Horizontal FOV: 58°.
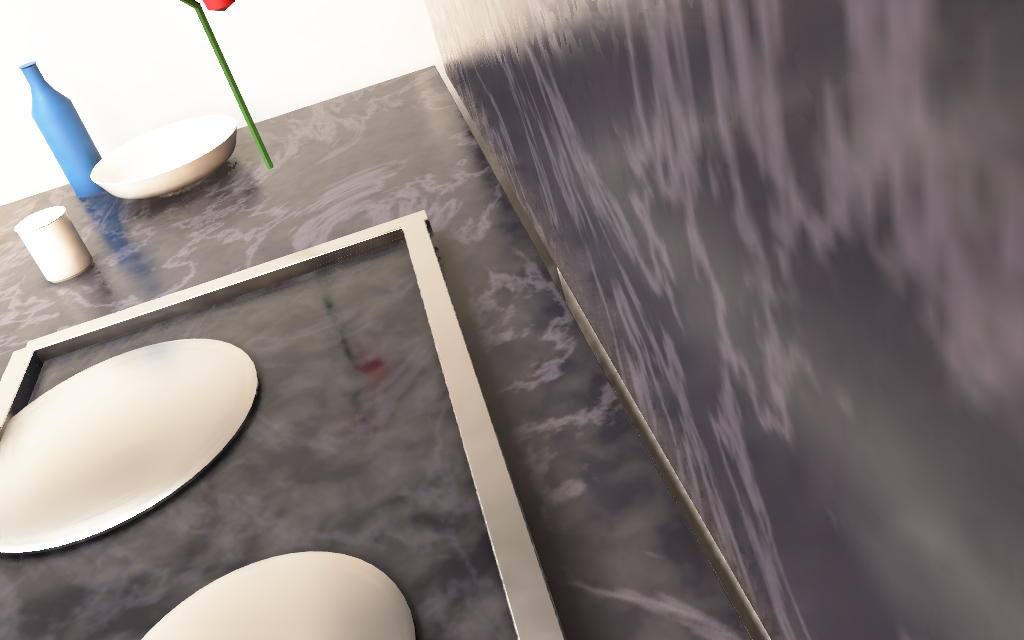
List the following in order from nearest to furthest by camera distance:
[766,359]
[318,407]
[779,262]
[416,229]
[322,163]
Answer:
[779,262] < [766,359] < [318,407] < [416,229] < [322,163]

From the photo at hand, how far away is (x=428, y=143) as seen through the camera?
1471 millimetres

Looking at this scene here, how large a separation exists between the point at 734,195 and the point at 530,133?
0.543m

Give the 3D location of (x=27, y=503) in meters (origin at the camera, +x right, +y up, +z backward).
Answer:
(-0.458, -0.173, -0.875)

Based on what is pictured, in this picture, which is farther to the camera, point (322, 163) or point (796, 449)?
point (322, 163)

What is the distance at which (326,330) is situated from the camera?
1020 millimetres

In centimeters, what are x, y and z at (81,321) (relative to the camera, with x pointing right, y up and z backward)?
(-58.2, -0.2, -125.2)

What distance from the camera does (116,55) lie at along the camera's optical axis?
180.4cm

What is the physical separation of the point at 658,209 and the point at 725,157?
13.6cm

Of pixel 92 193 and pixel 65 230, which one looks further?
pixel 92 193

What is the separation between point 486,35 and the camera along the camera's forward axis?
980mm

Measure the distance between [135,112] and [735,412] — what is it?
169.2 centimetres

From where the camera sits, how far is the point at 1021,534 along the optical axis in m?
0.247

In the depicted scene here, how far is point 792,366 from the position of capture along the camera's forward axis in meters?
0.381

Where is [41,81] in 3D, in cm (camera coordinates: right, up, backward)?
(-80.6, 40.9, -158.6)

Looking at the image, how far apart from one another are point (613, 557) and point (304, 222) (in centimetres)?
81.4

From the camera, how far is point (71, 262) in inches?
54.07

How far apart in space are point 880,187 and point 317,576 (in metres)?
0.558

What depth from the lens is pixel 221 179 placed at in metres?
1.573

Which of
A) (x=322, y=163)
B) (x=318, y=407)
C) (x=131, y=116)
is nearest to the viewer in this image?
(x=318, y=407)

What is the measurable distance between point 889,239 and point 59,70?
6.162 ft

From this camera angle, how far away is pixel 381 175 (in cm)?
141.1

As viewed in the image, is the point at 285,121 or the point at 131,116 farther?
the point at 131,116
